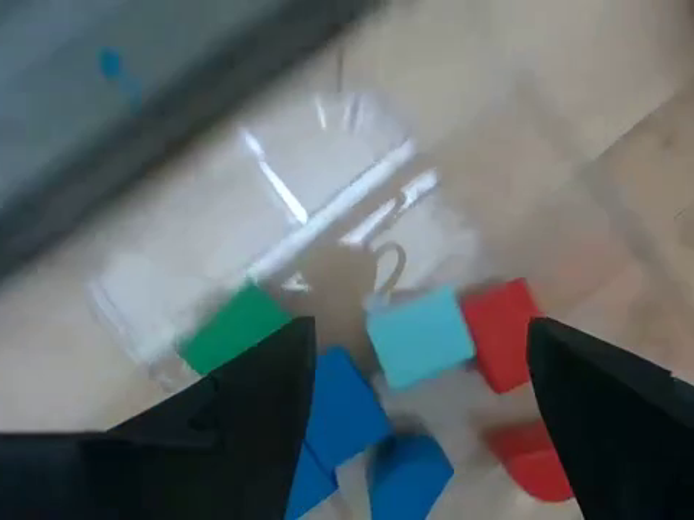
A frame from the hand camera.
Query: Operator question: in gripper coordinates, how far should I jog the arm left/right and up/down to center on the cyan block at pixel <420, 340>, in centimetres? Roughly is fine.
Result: 1 centimeter to the right, 4 centimeters down
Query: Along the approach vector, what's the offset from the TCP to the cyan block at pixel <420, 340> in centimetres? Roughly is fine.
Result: 7 centimeters
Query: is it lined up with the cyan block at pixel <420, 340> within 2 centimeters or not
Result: no
